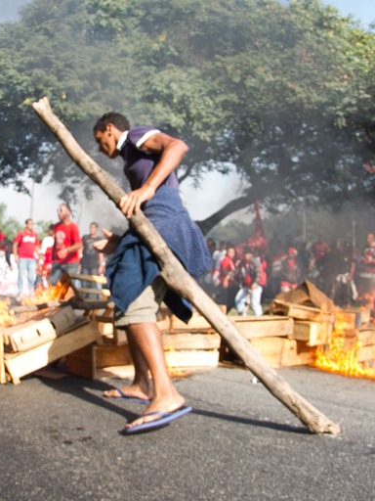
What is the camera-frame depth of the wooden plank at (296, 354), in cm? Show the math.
Edge pixels: (281, 353), (315, 352)
Actual size across the line of sight: about 32.2 cm
Size in pixels = sqrt((315 - 281)^2 + (353 - 352)^2) = 34 px
Focal length: about 660 px
Depth = focal length * actual size / size in pixels = 660 * 32.2 / 34 = 625.1 cm
